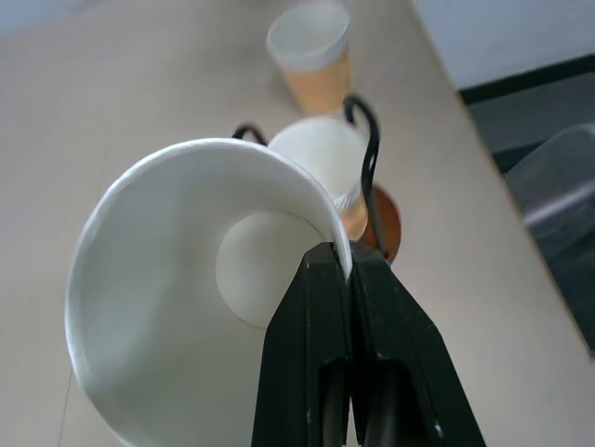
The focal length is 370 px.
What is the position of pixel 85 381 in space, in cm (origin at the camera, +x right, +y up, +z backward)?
(-5.1, -3.8, -8.7)

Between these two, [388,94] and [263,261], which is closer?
[263,261]

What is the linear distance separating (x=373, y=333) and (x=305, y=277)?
17 mm

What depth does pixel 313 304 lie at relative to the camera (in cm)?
6.7

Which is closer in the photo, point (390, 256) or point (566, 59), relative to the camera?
point (390, 256)

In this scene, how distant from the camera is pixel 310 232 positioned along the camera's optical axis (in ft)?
0.475

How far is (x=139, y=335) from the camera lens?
10.8 centimetres

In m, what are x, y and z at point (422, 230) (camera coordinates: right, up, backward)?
(0.103, -0.004, -0.302)

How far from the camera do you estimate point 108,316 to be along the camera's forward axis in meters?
0.100

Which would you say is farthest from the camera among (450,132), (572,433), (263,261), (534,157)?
(534,157)

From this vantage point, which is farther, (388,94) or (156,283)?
(388,94)

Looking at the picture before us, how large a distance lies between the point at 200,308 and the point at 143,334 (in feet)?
0.104

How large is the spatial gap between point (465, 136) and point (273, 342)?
32.4 centimetres

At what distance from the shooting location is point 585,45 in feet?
2.938

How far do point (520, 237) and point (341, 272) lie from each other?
262 mm

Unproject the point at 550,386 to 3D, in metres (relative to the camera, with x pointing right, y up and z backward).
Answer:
(0.167, -0.106, -0.238)

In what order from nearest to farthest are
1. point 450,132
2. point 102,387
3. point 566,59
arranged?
1. point 102,387
2. point 450,132
3. point 566,59

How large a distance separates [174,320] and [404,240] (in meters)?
0.221

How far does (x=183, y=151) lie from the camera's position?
8.4 centimetres

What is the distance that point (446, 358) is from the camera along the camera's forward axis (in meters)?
0.060

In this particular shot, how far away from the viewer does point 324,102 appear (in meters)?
0.361

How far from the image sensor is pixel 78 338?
91mm
